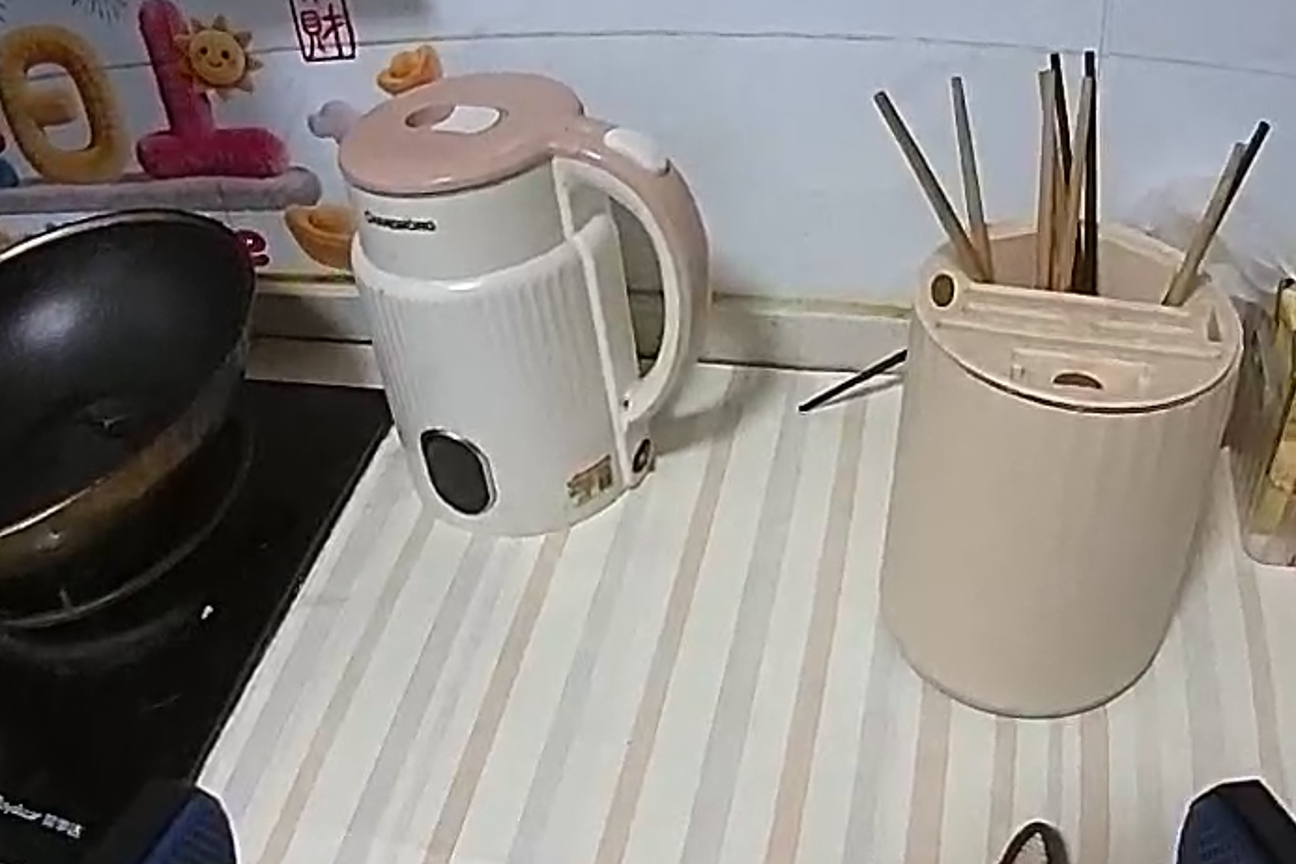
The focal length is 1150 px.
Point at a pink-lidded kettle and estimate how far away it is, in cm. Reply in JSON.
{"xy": [513, 303], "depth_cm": 55.0}
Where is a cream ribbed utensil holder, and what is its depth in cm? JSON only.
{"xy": [1050, 502], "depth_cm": 43.7}
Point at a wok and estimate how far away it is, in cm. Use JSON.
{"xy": [36, 401], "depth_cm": 66.9}
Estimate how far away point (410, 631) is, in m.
0.60
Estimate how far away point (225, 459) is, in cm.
60.6
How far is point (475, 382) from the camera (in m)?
0.58
